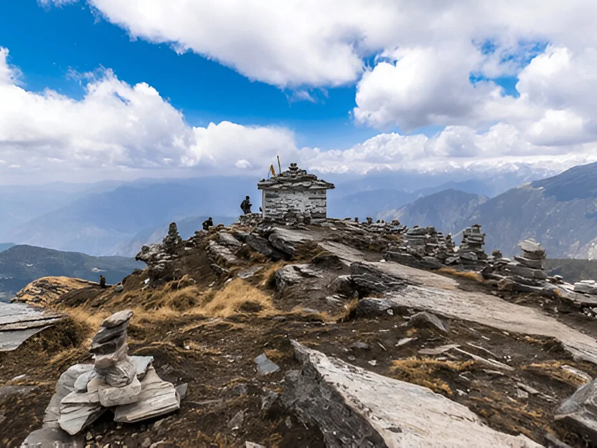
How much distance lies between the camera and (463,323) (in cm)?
1155

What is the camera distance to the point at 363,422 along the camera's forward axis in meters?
5.25

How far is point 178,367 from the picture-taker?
29.6 feet

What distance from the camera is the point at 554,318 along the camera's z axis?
486 inches

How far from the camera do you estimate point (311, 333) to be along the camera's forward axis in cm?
1106

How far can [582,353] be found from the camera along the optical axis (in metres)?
9.34

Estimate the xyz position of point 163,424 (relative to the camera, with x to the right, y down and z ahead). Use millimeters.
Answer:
(-2740, 4106, 6529)

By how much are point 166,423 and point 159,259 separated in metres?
23.8

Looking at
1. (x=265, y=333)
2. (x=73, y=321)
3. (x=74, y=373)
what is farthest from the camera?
(x=73, y=321)

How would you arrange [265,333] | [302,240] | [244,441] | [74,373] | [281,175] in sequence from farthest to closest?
[281,175] → [302,240] → [265,333] → [74,373] → [244,441]

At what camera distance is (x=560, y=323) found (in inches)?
469

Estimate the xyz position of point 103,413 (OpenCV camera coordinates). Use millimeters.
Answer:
(-4080, 3977, 6721)

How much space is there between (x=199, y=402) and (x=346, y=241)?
19113 mm

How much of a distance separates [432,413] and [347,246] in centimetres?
1883

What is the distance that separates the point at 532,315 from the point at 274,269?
13283mm

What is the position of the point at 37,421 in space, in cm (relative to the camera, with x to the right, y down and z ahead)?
(-544, 414, 671)

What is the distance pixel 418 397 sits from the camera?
6.33m

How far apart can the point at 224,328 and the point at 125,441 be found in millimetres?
6398

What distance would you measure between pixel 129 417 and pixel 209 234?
89.4ft

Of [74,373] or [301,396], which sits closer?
[301,396]

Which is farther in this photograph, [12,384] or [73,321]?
[73,321]

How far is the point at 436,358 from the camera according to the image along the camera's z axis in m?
8.74

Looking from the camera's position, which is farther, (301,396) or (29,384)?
(29,384)
